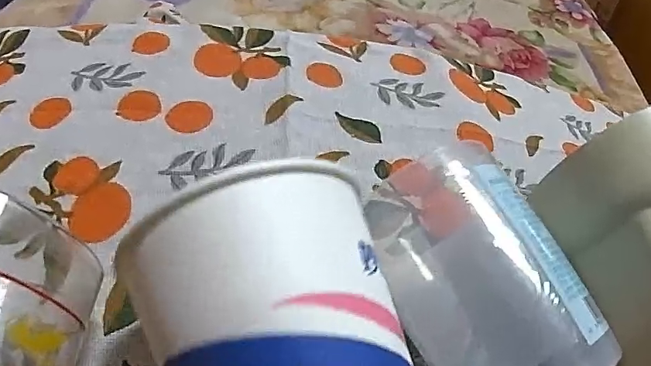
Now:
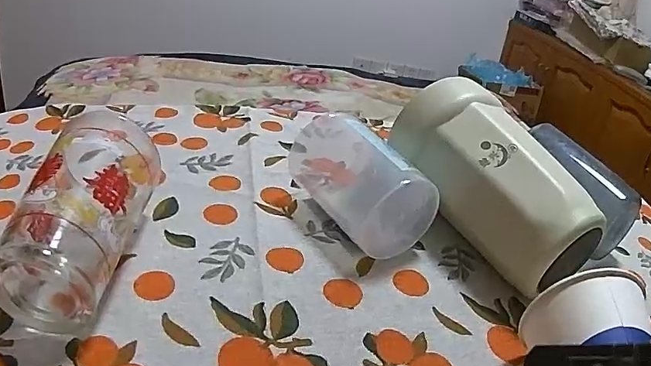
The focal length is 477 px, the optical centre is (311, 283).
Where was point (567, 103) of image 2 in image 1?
[646, 13]
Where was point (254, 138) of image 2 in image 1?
[294, 108]
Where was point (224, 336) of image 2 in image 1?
out of view
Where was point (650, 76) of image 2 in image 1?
out of view
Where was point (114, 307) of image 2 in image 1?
out of view
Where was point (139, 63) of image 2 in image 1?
out of view
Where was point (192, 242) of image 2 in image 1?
out of view
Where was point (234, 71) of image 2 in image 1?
out of view
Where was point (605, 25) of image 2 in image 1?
out of view
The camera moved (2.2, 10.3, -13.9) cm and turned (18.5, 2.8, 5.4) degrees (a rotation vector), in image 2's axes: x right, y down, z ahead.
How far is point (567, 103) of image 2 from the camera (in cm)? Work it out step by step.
In image 1: (646, 13)
Lens distortion: too large to triangulate
Depth ≈ 165.4 cm
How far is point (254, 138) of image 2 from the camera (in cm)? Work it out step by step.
In image 1: (294, 108)
Lens distortion: too large to triangulate
Depth ≈ 35.8 cm
